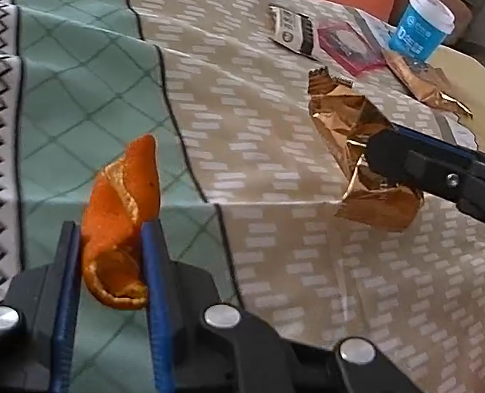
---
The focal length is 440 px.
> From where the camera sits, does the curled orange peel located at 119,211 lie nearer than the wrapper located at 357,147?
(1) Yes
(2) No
(1) Yes
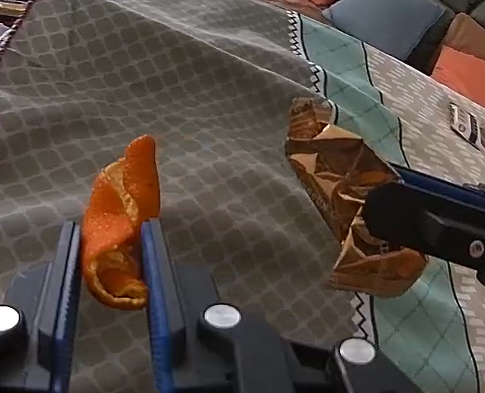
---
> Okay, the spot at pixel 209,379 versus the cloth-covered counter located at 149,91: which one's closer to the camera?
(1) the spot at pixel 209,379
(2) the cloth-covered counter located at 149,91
(1) the spot at pixel 209,379
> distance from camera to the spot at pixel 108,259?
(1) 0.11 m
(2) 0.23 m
(1) 0.11 m
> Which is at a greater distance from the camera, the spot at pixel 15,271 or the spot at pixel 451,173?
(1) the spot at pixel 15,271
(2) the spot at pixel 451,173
(2) the spot at pixel 451,173
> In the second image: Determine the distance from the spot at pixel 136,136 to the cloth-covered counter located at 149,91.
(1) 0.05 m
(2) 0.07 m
(1) 0.05 m
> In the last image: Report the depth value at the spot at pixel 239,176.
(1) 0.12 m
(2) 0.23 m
(2) 0.23 m
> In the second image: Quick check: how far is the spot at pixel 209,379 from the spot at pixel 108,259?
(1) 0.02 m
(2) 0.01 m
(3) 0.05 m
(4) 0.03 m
(3) 0.05 m
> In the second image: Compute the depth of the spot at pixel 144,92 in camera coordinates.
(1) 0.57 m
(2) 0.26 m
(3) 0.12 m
(2) 0.26 m
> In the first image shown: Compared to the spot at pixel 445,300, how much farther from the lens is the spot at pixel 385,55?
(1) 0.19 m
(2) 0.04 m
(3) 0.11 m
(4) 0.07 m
(1) 0.19 m
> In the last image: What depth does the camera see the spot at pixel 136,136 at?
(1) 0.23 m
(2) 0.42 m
(1) 0.23 m
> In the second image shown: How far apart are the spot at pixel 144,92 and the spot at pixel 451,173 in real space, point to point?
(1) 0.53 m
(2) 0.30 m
(2) 0.30 m
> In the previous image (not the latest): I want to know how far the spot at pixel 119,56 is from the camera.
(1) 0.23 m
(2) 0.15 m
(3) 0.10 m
(1) 0.23 m
